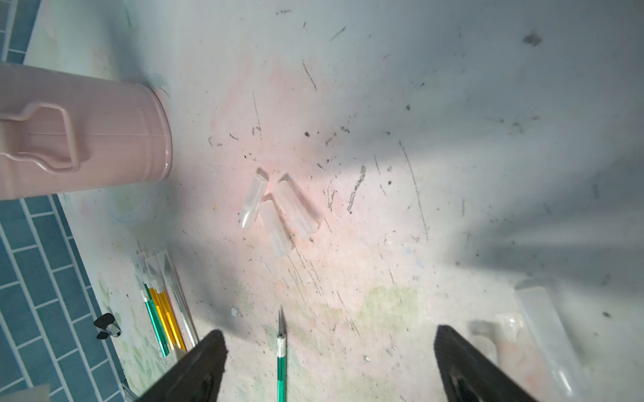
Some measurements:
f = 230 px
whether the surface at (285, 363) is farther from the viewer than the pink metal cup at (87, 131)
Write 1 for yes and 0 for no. 1
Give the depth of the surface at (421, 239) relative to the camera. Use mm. 124 mm
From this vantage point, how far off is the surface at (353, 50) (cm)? 12.0 cm
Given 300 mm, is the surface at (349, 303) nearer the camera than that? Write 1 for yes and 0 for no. 1
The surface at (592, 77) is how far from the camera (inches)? 3.2 in
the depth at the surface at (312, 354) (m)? 0.191 m
